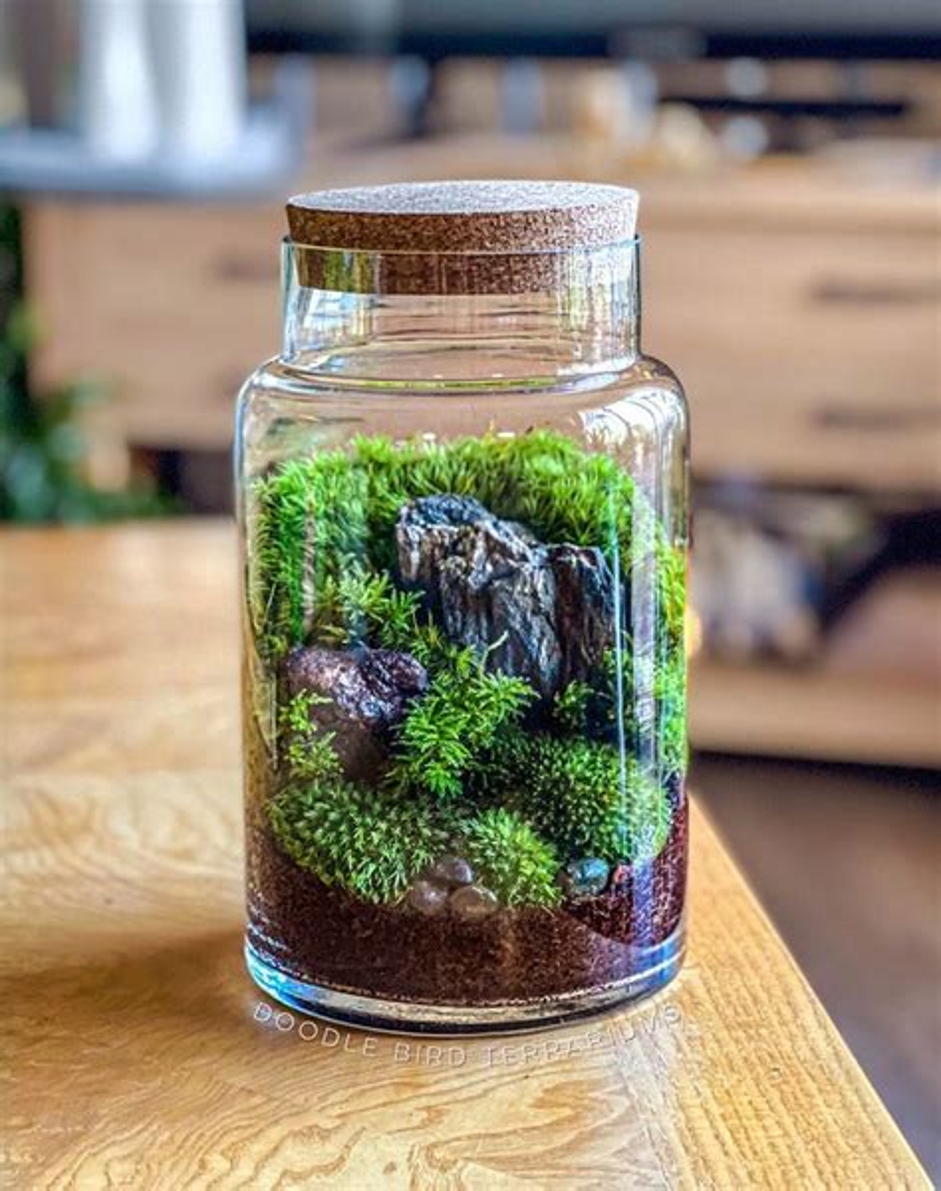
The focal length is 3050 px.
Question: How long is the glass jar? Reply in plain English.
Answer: Roughly 211 mm.

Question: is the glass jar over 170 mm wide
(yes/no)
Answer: No

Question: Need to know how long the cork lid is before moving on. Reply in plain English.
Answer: I'd put the cork lid at 83 mm.

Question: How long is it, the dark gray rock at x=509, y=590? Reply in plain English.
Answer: Approximately 60 mm.

